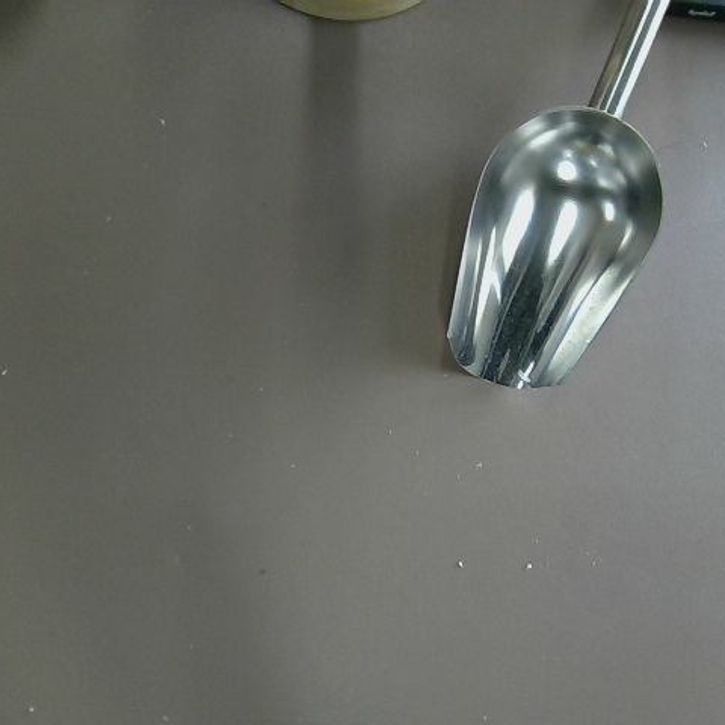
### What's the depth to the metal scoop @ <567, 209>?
36.5cm

